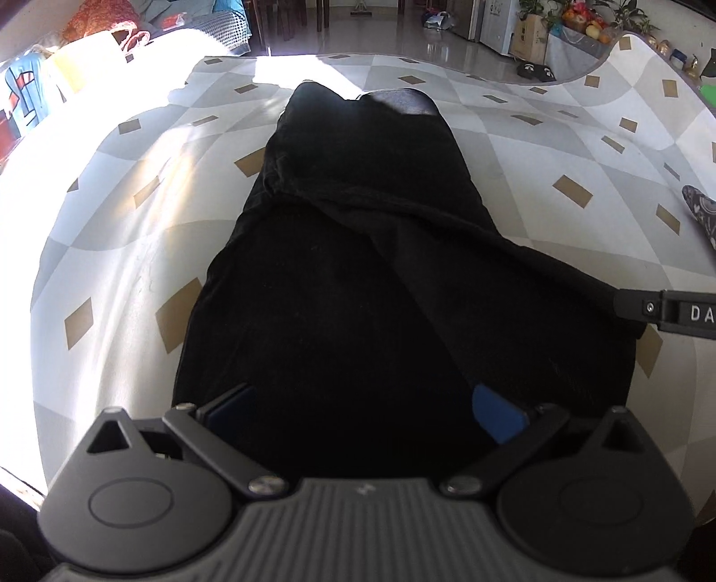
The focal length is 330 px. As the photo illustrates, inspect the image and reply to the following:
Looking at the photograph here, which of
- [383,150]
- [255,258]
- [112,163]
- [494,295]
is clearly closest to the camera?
[494,295]

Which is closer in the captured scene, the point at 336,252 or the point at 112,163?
the point at 336,252

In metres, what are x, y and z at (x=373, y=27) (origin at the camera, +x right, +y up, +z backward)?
(0.072, 2.711, -2.368)

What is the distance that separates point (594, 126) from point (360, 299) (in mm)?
675

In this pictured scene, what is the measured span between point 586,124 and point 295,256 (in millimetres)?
654

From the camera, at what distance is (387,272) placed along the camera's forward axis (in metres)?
0.210

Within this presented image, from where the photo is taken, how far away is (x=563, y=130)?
393mm

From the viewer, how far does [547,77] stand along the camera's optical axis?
1.439m

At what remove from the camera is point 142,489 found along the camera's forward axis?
5.0 cm

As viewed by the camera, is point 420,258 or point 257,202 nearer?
point 420,258

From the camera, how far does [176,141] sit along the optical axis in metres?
0.399

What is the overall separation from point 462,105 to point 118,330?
1.911 ft

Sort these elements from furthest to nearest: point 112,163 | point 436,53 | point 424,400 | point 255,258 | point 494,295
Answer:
point 436,53 > point 112,163 > point 255,258 > point 494,295 > point 424,400

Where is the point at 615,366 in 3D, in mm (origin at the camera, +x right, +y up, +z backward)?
(167, -39, -175)

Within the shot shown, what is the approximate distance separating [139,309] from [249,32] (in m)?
2.219

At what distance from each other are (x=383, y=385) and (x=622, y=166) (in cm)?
48.6

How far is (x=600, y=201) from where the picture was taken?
0.295m

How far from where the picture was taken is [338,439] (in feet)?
0.513

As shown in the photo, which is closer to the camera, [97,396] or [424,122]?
[97,396]

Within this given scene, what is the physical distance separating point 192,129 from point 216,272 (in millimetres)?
368

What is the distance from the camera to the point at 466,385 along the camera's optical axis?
0.552 ft

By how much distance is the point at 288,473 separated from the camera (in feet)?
0.480

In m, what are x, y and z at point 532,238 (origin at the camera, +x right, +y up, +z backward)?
(0.140, 0.058, -0.251)
